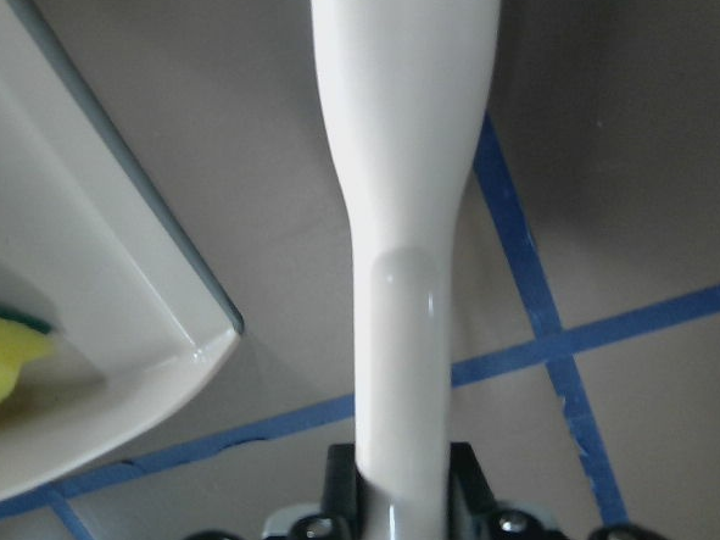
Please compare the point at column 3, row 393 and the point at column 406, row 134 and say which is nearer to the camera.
Looks like the point at column 406, row 134.
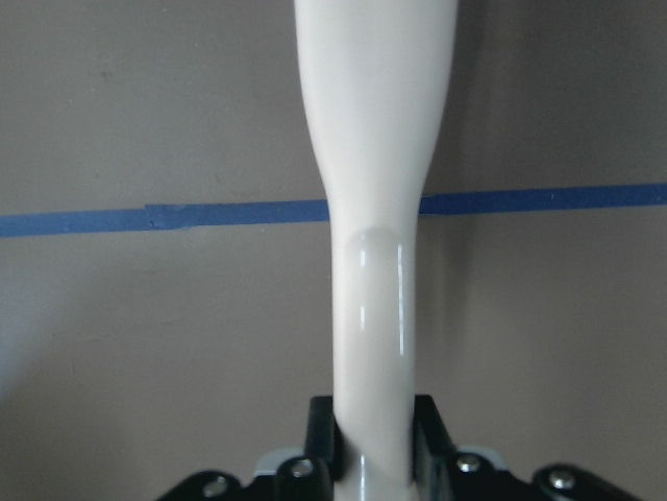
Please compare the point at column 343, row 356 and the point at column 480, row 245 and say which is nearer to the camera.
Looks like the point at column 343, row 356.
